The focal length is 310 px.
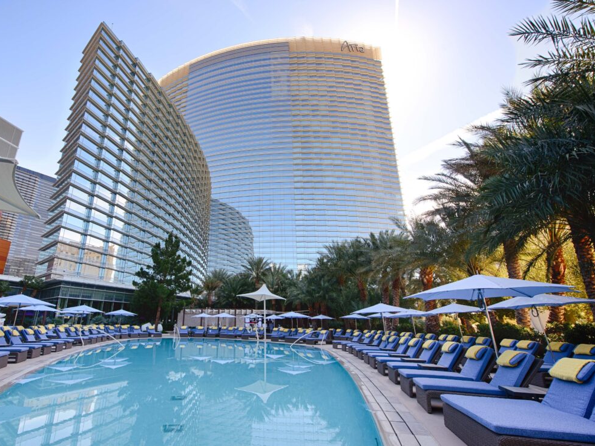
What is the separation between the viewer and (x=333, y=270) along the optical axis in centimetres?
3035

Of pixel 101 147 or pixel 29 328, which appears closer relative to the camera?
pixel 29 328

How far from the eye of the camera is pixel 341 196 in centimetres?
7647

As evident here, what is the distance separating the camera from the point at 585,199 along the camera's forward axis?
323 inches

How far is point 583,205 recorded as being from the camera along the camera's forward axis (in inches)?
335

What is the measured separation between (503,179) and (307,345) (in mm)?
19041

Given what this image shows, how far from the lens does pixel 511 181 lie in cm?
774

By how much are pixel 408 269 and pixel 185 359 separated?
14882 mm

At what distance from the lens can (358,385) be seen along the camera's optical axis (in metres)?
8.01

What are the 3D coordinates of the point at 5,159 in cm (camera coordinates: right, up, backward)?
(-467, 102, -508)

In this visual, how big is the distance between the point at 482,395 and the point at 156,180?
56424mm

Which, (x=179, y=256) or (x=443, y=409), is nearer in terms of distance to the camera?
(x=443, y=409)

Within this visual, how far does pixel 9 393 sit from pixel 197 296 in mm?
45261

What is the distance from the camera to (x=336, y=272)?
99.8 feet

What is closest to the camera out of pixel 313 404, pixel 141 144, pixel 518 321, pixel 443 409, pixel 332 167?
pixel 443 409

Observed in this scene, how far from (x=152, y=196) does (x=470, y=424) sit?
5525cm

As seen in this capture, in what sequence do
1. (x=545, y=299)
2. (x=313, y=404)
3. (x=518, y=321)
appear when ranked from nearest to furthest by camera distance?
(x=313, y=404)
(x=545, y=299)
(x=518, y=321)

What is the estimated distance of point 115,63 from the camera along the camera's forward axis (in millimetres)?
47213

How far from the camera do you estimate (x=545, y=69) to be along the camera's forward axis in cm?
786

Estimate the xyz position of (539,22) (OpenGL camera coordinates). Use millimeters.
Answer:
(5660, 4703, -7225)

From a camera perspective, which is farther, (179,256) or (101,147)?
(101,147)

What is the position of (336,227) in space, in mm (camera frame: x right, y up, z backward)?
(9340, -1031, -73553)

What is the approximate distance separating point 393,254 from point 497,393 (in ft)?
55.5
